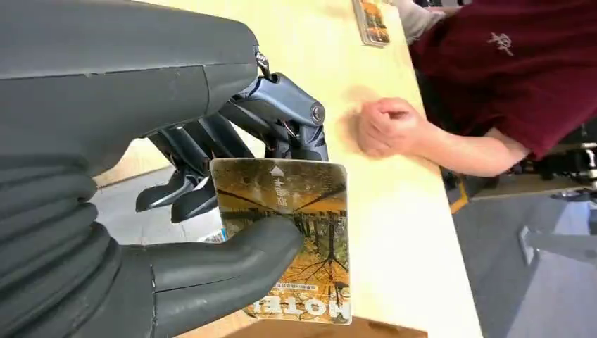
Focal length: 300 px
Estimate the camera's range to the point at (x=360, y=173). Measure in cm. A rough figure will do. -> About 42 cm from the camera.
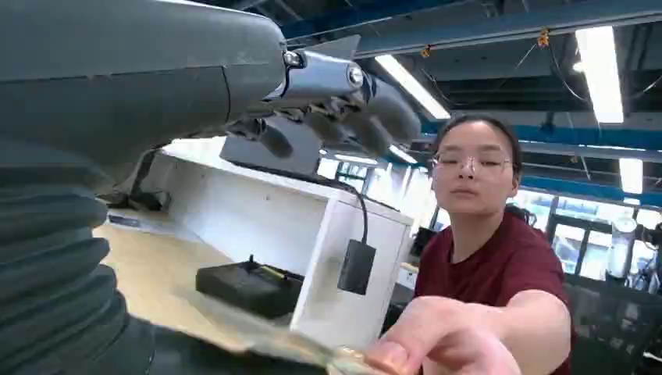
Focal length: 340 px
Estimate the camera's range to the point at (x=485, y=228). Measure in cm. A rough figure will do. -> About 73 cm from the camera.
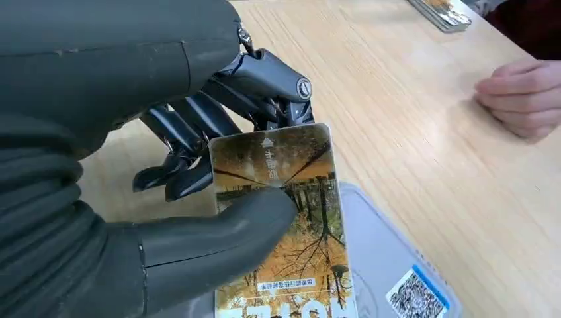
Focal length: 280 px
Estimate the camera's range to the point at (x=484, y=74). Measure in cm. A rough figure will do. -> About 37 cm from the camera.
